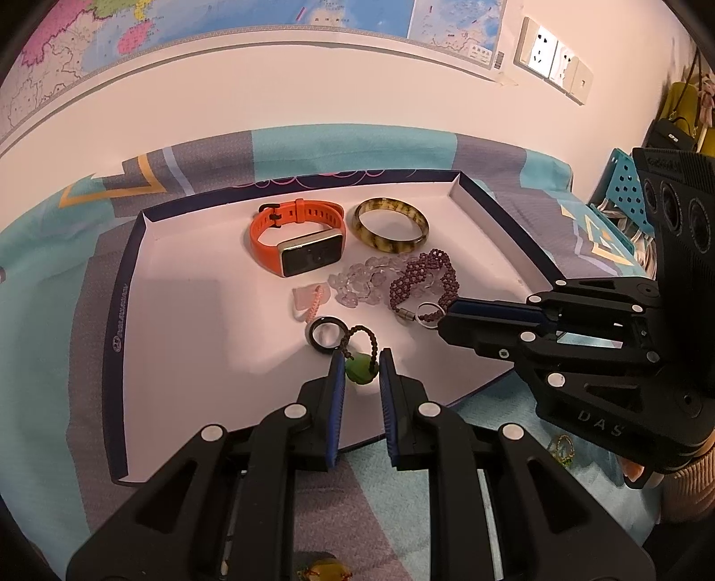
Input: How far does the gold-green trinket near (561, 449) lie from the point of view of this shot?
Output: Maybe 11.5 centimetres.
Input: Would the point at (195, 239) be farther from the viewpoint than the green bead pendant near (360, 369)?
Output: yes
Input: Nearer to camera: the white tray near (188, 286), or the point at (149, 438)?
Output: Going with the point at (149, 438).
